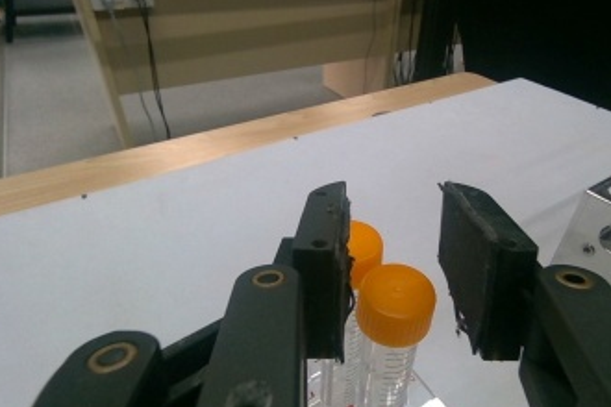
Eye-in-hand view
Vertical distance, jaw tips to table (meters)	0.13
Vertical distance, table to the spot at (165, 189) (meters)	0.00
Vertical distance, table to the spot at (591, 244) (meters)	0.04
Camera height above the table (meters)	0.20
